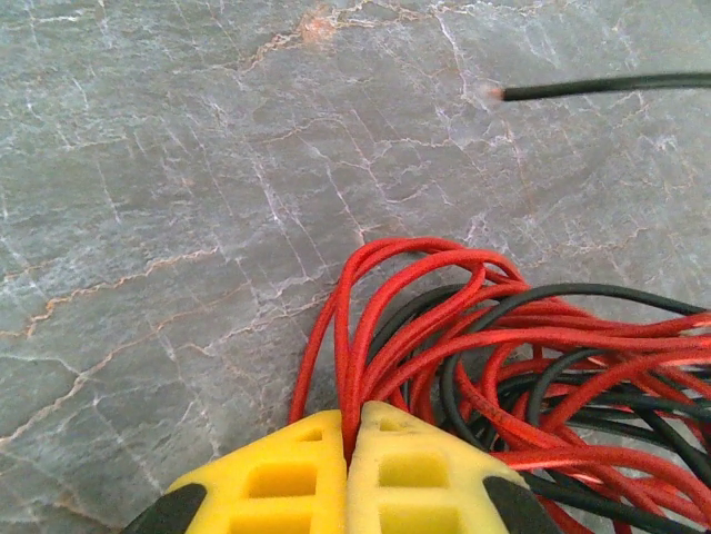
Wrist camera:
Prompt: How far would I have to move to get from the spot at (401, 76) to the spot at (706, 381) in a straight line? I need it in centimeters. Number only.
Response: 13.4

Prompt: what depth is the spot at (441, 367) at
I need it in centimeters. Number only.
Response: 11.3

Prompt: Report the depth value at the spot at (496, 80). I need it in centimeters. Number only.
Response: 18.1

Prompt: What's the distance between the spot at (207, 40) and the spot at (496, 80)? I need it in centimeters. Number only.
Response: 11.8

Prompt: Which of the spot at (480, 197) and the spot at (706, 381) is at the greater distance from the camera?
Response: spot at (480, 197)

